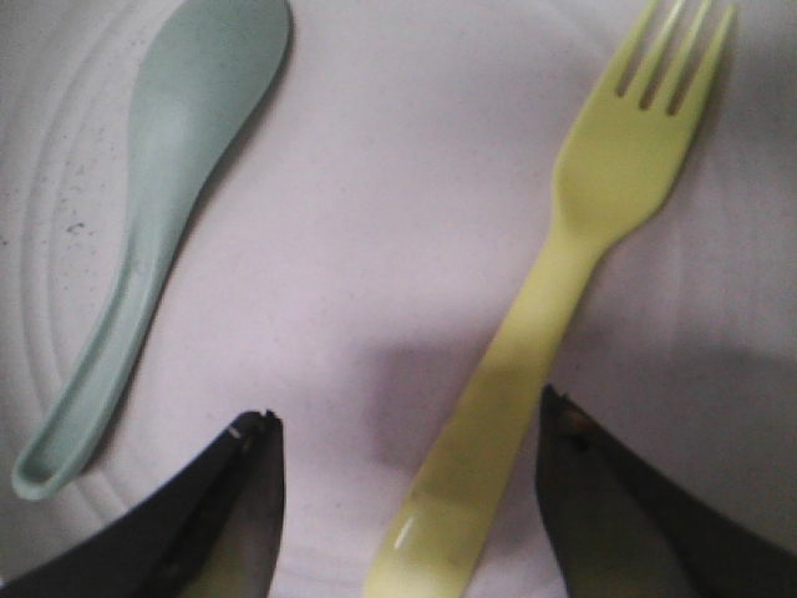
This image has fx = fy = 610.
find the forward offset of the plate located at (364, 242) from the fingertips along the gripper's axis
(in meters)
Around 0.054 m to go.

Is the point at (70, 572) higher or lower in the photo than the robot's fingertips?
In the photo, the point at (70, 572) appears lower than the robot's fingertips.

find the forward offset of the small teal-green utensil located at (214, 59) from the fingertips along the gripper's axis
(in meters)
Around 0.065 m to go.

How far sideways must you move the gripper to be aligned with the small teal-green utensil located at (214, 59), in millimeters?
It's 48 mm left.

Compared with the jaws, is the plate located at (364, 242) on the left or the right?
Easy: left.

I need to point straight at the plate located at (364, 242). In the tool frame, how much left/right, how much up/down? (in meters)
It's 0.011 m left and 0.026 m up.

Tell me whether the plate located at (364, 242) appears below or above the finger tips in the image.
In the image, the plate located at (364, 242) is above the finger tips.

